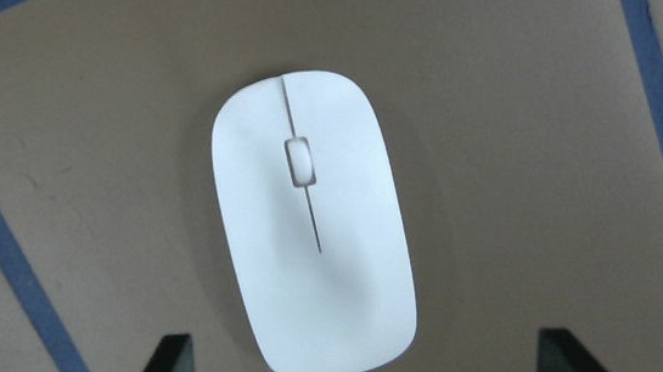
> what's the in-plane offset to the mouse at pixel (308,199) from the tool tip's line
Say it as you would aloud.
two centimetres to the left, four centimetres up
